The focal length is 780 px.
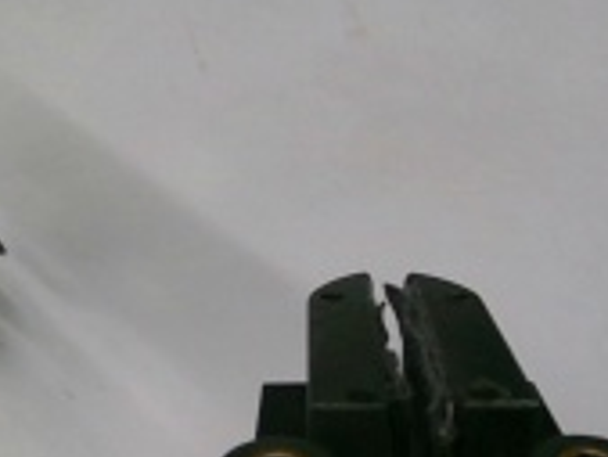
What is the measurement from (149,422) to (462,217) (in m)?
0.128

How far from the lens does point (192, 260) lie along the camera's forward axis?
0.911ft

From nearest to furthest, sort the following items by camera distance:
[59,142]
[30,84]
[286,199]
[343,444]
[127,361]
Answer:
1. [343,444]
2. [127,361]
3. [286,199]
4. [59,142]
5. [30,84]

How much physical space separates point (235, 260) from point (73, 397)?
71mm

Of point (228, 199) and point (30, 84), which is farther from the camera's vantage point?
point (30, 84)

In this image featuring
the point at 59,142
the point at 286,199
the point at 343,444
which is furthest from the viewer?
the point at 59,142

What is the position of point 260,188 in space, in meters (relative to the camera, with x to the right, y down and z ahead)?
(-0.016, -0.015, 0.298)

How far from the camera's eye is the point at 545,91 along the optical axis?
0.320 meters

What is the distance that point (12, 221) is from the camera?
30.0cm

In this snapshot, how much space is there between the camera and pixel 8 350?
259mm

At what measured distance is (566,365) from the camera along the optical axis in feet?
0.765

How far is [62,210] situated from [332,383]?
23.9 centimetres

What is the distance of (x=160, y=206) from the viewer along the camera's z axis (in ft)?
0.974

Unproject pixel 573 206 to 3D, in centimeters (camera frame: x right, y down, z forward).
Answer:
(9.6, -0.7, 27.6)

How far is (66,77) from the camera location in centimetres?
36.0

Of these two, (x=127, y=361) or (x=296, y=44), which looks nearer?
(x=127, y=361)

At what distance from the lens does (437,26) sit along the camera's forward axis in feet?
1.172

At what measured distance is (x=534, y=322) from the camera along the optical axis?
0.245 meters

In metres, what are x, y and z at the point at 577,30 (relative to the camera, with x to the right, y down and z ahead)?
(0.120, -0.086, 0.346)

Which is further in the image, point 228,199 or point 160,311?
point 228,199

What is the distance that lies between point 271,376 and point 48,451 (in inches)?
2.77

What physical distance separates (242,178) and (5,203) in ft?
0.306

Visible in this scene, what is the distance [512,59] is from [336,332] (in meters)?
0.270
